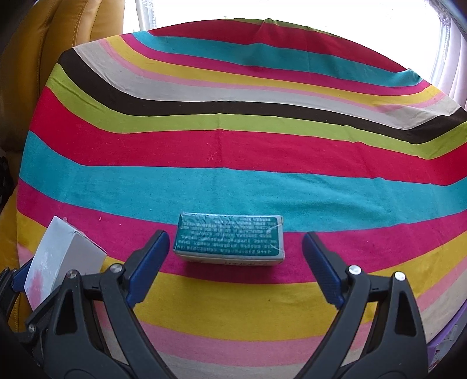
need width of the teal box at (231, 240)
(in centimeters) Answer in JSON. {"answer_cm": 3.2}
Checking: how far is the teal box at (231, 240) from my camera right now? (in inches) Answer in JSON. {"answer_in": 4.2}
